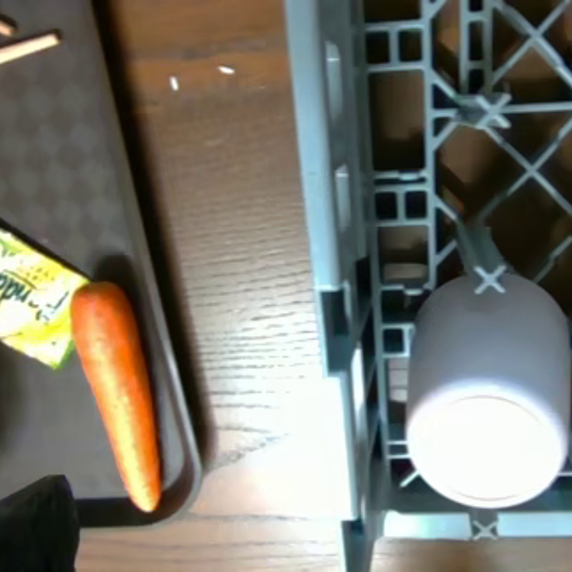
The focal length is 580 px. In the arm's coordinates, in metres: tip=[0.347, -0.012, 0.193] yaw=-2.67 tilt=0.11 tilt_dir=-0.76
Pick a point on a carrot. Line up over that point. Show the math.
Carrot: at (105, 330)
Where the gripper would land: (390, 256)
Error right in the picture: about -0.139 m
Error up in the picture: about -0.036 m
Picture right, in the arm's axes = (cos(yaw), sin(yaw)) = (cos(-2.67), sin(-2.67)) = (-0.891, -0.454)
Picture up, in the arm's axes = (-sin(yaw), cos(yaw)) = (0.454, -0.891)
Move = error right * picture right + error up * picture up = -0.139 * (-0.891, -0.454) + (-0.036) * (0.454, -0.891) = (0.108, 0.095) m
New position = tip + move = (0.347, -0.012) + (0.108, 0.095) = (0.455, 0.083) m
Length of the move = sqrt(0.108^2 + 0.095^2) = 0.144 m
Already lined up (within 0.02 m)? 0.144 >= 0.02, so no
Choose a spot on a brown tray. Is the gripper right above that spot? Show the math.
Brown tray: at (2, 142)
Where the gripper would land: (390, 256)
Error right in the picture: about -0.190 m
Error up in the picture: about 0.053 m
Picture right, in the arm's axes = (cos(yaw), sin(yaw)) = (cos(-2.67), sin(-2.67)) = (-0.891, -0.454)
Picture up, in the arm's axes = (-sin(yaw), cos(yaw)) = (0.454, -0.891)
Move = error right * picture right + error up * picture up = -0.190 * (-0.891, -0.454) + 0.053 * (0.454, -0.891) = (0.193, 0.039) m
New position = tip + move = (0.347, -0.012) + (0.193, 0.039) = (0.540, 0.027) m
Length of the move = sqrt(0.193^2 + 0.039^2) = 0.197 m
Lined up (within 0.02 m)? 0.197 >= 0.02, so no
